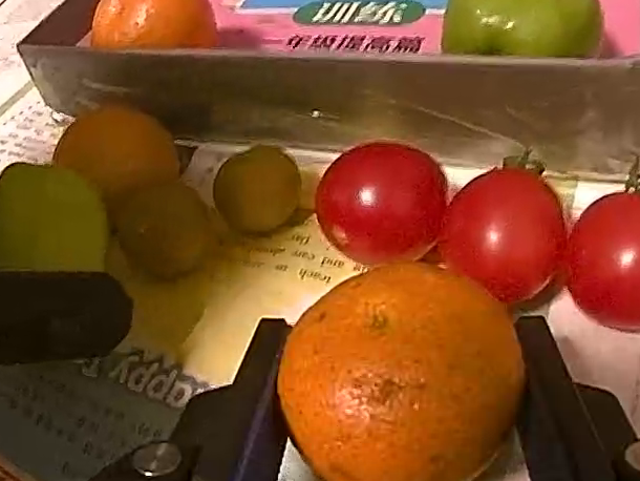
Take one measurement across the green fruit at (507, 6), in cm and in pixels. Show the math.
True size: about 4.2 cm
Edge pixels: (446, 6), (600, 6)
Size in the image = 600 - 446 = 154 px
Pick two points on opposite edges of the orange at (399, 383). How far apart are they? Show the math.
True size: about 3.8 cm
Edge pixels: (287, 421), (517, 345)
Size in the image = sqrt((517 - 287)^2 + (421 - 345)^2) = 242 px
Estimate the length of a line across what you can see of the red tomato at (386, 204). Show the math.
True size: about 3.0 cm
Edge pixels: (317, 189), (442, 217)
Size in the image = sqrt((442 - 317)^2 + (217 - 189)^2) = 128 px
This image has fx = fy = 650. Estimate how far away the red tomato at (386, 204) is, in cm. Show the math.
Distance from the camera = focal length * true size / size in the image = 650 * 3.0 / 128 = 15.2 cm
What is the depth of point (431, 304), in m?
0.099
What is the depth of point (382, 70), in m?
0.160
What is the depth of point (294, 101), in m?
0.179
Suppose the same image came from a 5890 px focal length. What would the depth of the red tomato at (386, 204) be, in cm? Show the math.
Distance from the camera = focal length * true size / size in the image = 5890 * 3.0 / 128 = 138.0 cm
